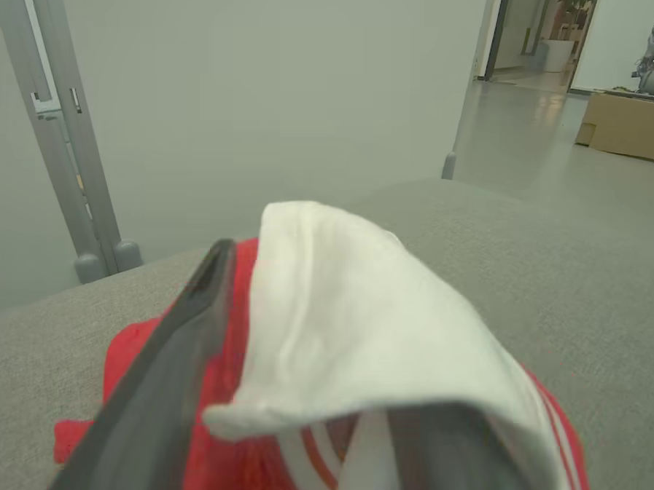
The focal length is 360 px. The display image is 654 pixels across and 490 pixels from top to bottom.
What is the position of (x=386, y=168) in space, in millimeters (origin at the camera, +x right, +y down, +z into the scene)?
(159, -208, 987)

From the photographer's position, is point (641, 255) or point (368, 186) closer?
point (641, 255)

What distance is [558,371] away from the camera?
10.75 inches

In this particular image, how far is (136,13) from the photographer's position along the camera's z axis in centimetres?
46.7

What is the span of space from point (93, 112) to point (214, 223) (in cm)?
29.7

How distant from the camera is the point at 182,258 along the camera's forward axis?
37.5cm

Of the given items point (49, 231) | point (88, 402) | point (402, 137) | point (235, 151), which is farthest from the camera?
point (402, 137)

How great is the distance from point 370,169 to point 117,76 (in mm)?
627

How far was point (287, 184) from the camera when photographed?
78.5cm

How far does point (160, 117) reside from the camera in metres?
0.551

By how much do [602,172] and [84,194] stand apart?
2.635 m

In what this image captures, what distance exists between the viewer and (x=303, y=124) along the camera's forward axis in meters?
0.748

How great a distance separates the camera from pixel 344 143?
33.35 inches

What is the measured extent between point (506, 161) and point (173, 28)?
6.952 feet

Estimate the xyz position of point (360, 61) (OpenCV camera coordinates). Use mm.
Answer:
(73, -402, 777)

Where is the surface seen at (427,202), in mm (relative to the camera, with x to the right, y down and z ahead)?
(140, -61, 522)

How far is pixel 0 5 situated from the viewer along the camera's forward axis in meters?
0.361

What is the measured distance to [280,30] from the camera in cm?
62.4

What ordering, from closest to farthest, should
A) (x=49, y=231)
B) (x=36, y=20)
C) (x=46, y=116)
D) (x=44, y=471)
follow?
(x=44, y=471), (x=36, y=20), (x=46, y=116), (x=49, y=231)

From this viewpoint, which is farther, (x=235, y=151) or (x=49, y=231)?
(x=235, y=151)

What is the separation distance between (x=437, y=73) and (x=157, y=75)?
729 mm

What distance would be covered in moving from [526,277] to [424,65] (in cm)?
72.5

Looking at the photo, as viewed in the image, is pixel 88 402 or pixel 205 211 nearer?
pixel 88 402
